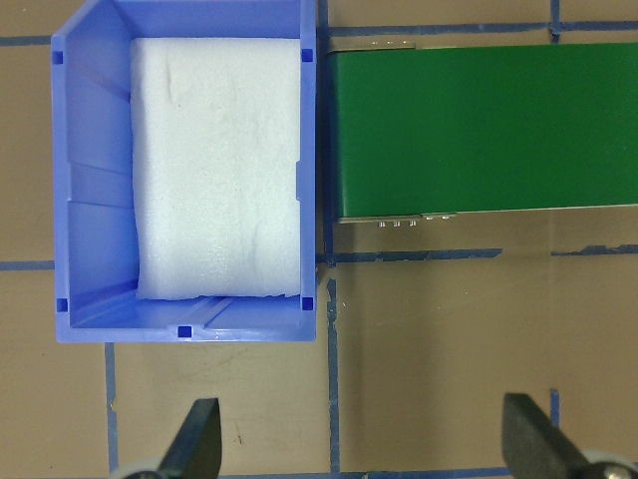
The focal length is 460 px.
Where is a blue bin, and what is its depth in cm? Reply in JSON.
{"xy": [98, 308], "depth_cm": 39.7}
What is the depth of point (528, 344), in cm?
49.9
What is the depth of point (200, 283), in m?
0.46
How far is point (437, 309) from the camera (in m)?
0.50
